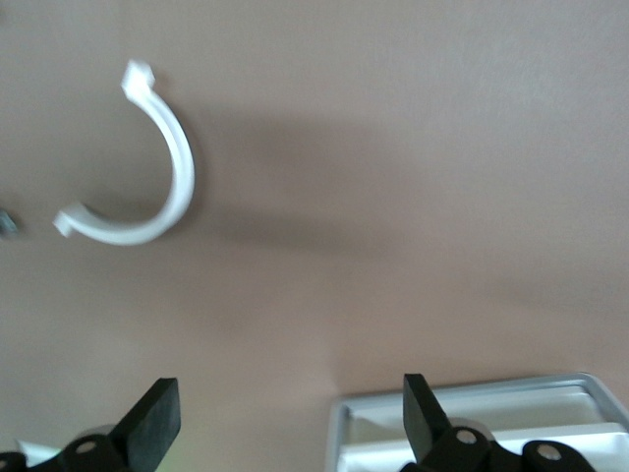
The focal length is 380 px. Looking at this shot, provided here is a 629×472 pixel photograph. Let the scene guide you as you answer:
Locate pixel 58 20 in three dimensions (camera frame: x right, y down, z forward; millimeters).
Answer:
(-234, -198, 341)

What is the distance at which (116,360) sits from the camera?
48.5 centimetres

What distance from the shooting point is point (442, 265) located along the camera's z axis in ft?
1.255

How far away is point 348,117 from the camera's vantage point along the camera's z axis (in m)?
0.342

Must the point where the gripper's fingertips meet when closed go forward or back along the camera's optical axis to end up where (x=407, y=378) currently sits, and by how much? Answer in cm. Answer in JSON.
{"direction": "back", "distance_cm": 2.1}

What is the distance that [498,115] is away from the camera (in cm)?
32.6

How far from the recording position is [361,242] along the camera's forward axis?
384mm

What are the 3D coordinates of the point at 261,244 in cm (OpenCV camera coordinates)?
(-5.8, 0.4, 39.9)

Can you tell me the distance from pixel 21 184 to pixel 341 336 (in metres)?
0.386

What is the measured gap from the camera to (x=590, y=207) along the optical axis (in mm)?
344

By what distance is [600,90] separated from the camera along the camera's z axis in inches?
12.18

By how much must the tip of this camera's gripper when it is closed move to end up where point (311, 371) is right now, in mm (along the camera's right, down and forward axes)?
(3, 93, 288)

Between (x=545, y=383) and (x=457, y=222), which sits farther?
(x=545, y=383)

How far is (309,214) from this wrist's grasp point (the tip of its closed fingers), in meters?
0.233

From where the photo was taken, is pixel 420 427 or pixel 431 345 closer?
pixel 420 427

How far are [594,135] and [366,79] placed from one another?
20.0 centimetres

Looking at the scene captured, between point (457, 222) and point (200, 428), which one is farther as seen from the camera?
point (200, 428)

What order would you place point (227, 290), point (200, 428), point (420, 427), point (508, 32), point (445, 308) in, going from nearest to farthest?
point (420, 427) < point (508, 32) < point (445, 308) < point (227, 290) < point (200, 428)

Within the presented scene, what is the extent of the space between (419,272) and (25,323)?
49.0 cm

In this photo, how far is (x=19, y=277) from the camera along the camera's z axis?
455 millimetres

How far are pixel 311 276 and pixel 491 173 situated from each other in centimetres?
20.2

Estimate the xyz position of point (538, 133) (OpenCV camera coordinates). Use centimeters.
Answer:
(19.1, -9.3, 32.7)

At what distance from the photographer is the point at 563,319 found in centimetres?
38.6

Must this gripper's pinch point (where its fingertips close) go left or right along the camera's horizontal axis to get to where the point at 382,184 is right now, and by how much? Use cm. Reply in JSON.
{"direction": "right", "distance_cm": 7.2}

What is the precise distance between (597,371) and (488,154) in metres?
0.269

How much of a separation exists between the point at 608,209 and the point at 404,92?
0.703 ft

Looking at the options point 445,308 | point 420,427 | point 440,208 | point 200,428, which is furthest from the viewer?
point 200,428
